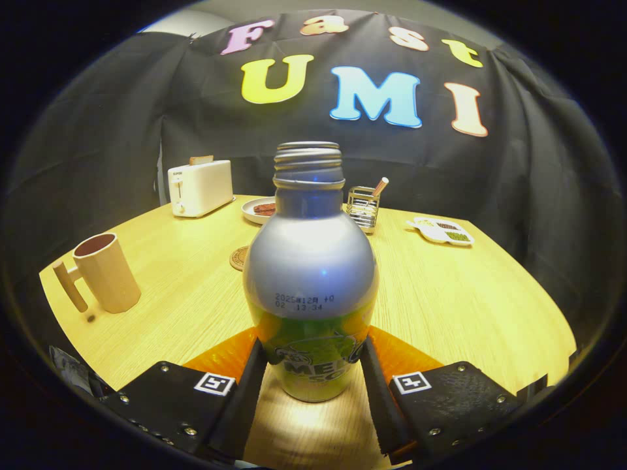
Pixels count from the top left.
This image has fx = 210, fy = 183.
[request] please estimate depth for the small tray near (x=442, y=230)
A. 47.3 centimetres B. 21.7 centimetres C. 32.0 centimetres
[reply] A.
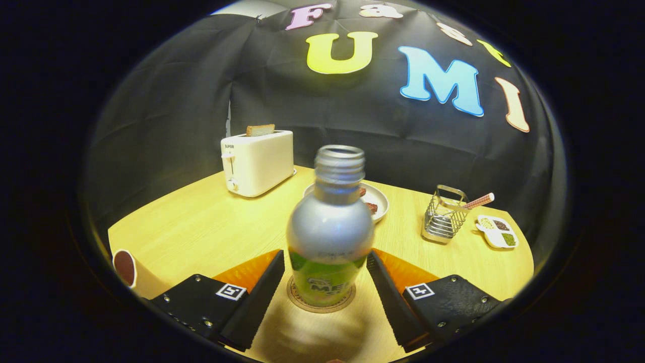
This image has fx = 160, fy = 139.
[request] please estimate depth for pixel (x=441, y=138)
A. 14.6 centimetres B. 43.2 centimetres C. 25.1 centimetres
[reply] B.
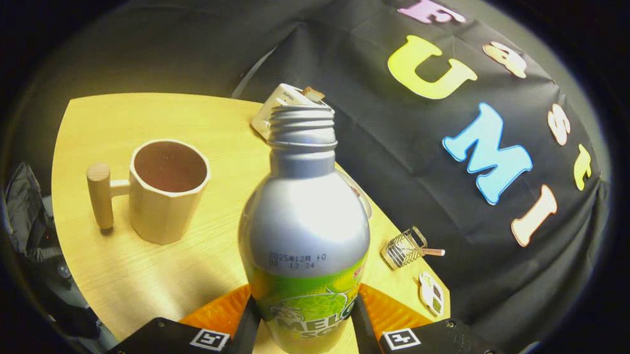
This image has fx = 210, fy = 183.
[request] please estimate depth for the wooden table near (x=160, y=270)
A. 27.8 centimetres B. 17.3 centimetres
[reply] B.
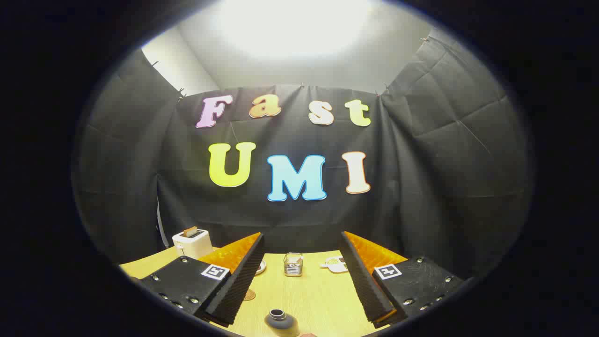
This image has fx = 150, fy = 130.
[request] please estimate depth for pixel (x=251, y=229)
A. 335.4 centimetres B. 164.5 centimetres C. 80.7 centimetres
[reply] C.
